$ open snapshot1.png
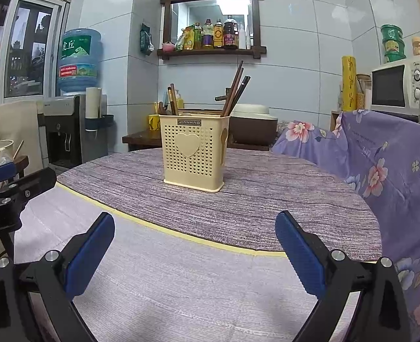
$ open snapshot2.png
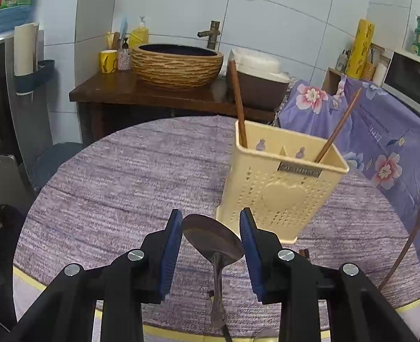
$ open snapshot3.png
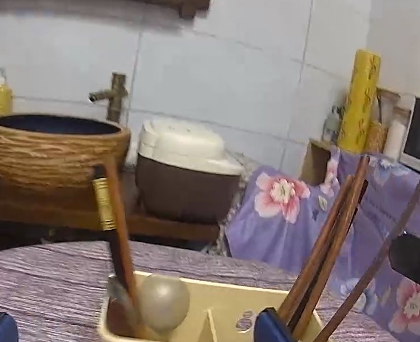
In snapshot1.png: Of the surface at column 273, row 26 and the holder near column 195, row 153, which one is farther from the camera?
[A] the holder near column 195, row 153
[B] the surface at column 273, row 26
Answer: B
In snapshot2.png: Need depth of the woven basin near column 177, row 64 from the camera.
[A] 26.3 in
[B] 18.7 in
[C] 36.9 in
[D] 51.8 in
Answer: A
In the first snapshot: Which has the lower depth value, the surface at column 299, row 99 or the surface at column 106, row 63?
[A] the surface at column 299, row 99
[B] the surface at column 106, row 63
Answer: B
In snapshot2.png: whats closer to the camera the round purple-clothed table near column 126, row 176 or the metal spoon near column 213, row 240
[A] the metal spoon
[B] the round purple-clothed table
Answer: A
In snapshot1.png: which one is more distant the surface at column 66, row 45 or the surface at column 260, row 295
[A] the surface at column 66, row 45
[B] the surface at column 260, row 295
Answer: A
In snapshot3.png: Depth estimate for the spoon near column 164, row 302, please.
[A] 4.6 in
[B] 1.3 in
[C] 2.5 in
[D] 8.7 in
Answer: D
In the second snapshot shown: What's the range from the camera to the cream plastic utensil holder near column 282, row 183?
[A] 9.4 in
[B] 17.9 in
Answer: A
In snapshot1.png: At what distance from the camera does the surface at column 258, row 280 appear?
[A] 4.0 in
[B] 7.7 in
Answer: B
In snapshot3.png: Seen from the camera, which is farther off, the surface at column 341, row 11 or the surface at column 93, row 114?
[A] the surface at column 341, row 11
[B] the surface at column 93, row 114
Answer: A
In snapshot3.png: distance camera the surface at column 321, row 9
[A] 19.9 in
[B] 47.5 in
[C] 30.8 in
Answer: B
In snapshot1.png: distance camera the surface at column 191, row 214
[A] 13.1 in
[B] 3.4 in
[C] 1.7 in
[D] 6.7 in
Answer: A
